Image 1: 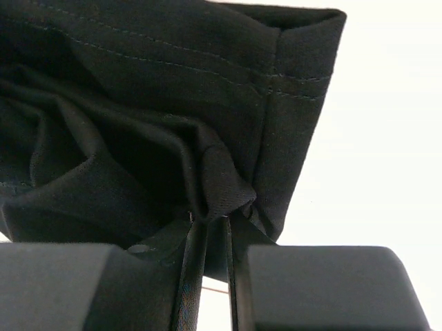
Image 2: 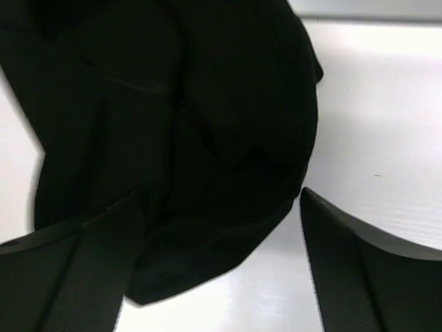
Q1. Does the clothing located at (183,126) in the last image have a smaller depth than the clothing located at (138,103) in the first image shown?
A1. No

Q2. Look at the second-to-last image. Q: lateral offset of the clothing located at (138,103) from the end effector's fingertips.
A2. 0.035 metres to the left

